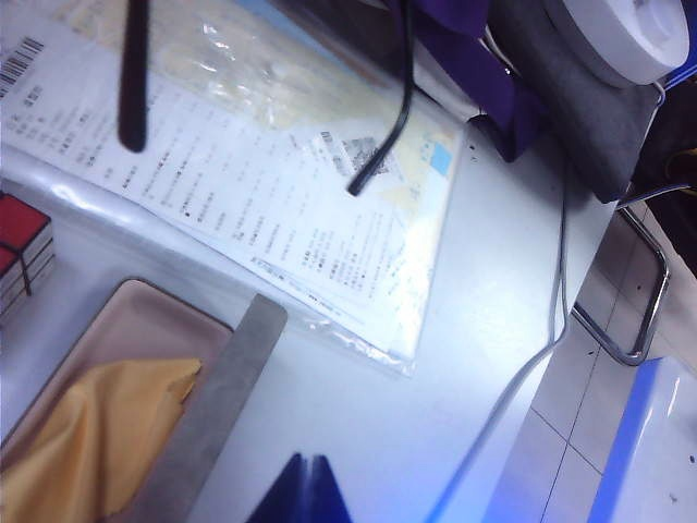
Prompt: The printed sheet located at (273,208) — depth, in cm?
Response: 30.1 centimetres.

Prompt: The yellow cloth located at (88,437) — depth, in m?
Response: 0.220 metres.

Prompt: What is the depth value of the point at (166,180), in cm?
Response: 27.4 centimetres.

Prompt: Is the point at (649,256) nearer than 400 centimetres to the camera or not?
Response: Yes.

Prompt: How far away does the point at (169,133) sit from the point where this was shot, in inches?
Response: 11.1 inches.

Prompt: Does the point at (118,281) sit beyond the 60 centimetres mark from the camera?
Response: No.

